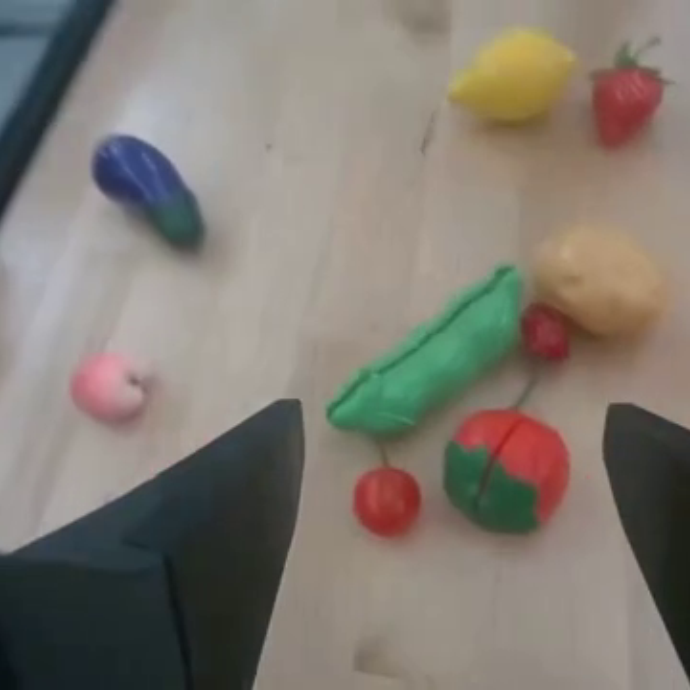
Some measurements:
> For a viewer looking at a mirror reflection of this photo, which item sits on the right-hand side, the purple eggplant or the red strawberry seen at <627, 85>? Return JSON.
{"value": "the purple eggplant"}
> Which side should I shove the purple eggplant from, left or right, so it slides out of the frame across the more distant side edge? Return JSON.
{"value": "left"}
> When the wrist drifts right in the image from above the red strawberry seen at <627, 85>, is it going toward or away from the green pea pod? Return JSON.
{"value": "away from"}
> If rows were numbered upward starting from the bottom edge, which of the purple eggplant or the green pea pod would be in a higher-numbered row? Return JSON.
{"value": "the purple eggplant"}
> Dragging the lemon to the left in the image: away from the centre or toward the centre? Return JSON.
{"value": "toward the centre"}
